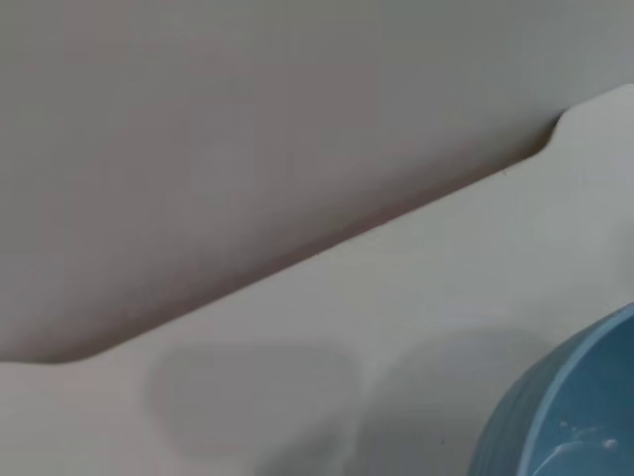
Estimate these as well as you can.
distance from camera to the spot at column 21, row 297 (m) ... 0.287
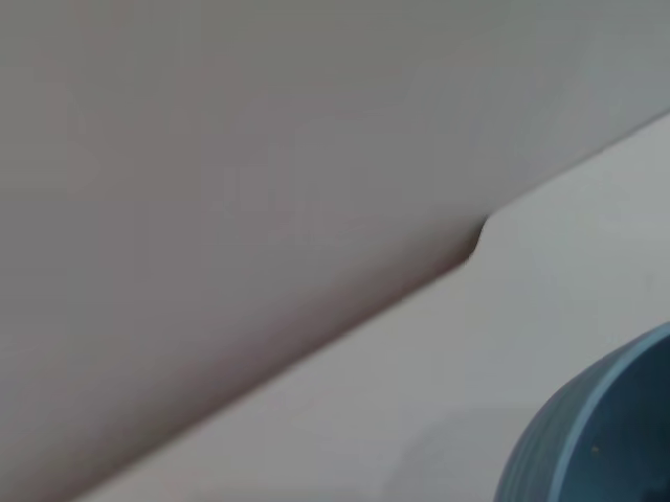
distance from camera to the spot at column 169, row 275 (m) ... 0.289
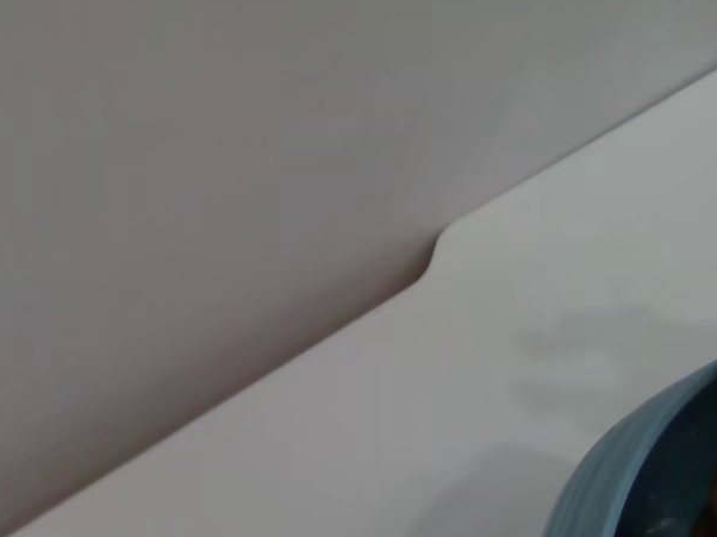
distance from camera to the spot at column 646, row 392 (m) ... 0.368
